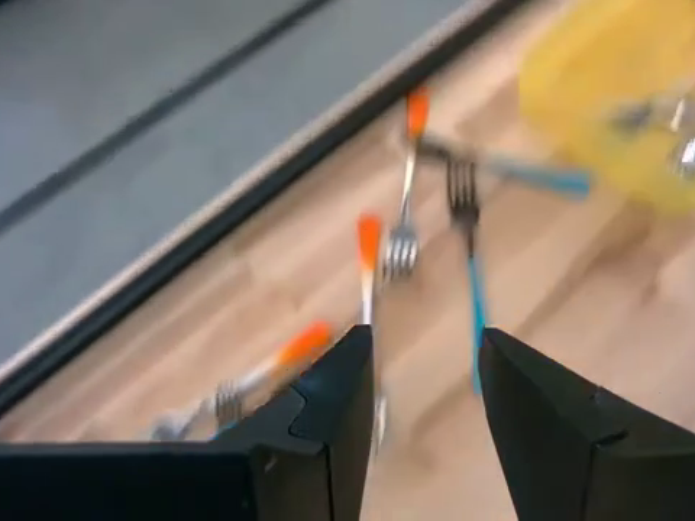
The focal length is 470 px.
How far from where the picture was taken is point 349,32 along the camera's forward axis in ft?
5.293

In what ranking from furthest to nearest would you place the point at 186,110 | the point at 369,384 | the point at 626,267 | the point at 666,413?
the point at 186,110 > the point at 626,267 > the point at 666,413 > the point at 369,384

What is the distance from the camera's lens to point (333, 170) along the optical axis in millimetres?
441

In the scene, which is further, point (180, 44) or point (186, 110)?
point (180, 44)

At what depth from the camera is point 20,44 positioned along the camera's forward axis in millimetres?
1899

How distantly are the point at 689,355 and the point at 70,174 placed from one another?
1.777 meters

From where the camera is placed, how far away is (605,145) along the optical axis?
394 millimetres

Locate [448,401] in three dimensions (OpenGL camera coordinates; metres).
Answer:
(0.077, -0.108, -0.351)

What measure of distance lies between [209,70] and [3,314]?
39.72 inches

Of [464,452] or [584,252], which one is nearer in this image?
[464,452]

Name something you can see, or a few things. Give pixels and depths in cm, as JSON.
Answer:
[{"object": "orange-handled fork", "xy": [369, 268], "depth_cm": 40.0}, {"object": "teal-handled fork", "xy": [469, 248], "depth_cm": 38.7}]

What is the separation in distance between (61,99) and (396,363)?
186.4 cm

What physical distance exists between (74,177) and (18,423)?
55.39 inches

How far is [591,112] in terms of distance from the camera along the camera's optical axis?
41.1 centimetres

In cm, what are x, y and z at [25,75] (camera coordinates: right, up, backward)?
(-119.1, 68.5, -183.2)

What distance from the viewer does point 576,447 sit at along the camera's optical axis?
0.061 meters

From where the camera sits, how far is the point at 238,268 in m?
0.425

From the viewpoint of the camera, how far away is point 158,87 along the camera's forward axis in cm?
169.1
